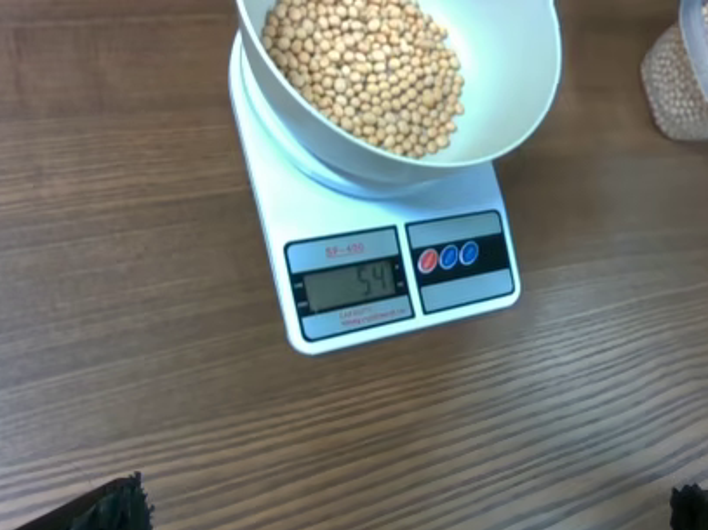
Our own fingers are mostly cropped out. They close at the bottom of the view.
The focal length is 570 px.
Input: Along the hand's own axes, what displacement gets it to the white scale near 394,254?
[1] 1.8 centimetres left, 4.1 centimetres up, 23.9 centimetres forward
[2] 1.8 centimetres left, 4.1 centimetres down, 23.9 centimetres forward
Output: [2]
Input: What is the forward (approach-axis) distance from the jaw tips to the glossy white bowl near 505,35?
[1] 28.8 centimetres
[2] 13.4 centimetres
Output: [1]
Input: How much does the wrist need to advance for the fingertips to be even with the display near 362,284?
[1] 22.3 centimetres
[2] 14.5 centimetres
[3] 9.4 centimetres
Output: [1]
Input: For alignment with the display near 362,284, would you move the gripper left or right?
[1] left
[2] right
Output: [1]
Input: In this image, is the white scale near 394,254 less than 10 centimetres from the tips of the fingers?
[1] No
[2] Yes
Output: [1]
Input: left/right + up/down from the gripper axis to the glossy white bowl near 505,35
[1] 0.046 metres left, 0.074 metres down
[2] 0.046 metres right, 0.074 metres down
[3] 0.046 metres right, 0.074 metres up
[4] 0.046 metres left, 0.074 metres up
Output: [3]
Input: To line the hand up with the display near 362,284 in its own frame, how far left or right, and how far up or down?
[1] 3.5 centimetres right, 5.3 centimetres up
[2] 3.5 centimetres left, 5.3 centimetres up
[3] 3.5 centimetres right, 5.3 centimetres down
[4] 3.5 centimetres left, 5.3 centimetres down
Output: [4]
